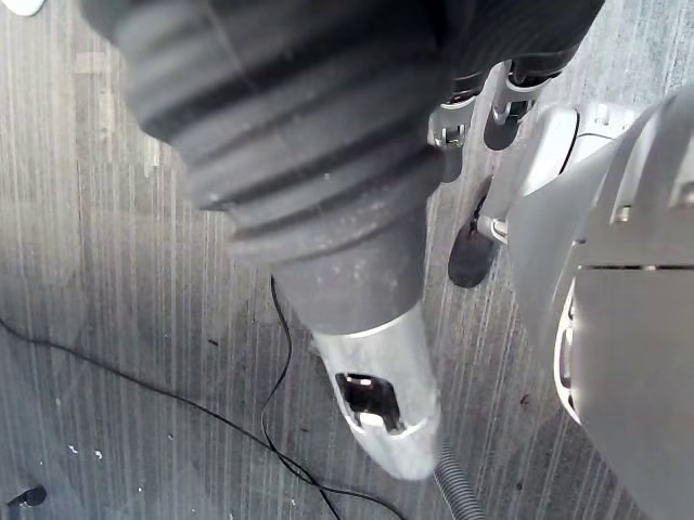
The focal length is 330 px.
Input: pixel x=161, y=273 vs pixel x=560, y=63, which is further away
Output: Pixel x=161, y=273
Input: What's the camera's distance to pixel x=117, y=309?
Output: 818 mm
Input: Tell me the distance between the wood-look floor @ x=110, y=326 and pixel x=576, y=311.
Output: 984 mm
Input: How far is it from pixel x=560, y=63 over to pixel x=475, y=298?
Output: 514 mm
